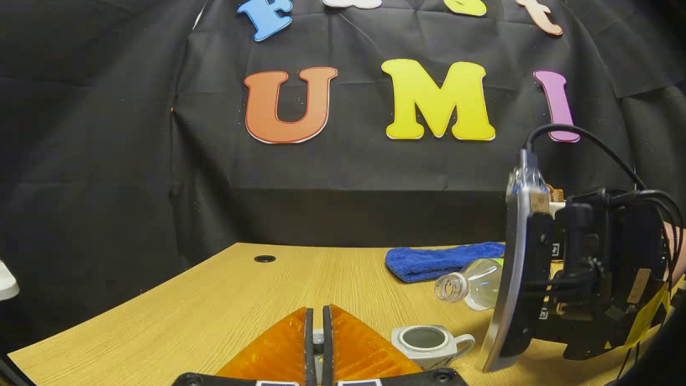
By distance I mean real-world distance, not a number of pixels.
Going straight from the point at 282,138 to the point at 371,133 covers 25 centimetres.
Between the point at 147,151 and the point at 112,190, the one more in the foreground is the point at 112,190.
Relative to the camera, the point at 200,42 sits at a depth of 75 centimetres.
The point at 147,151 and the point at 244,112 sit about 34 centimetres from each other.
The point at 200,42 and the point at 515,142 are 116 centimetres apart.
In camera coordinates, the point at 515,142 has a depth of 67 centimetres.
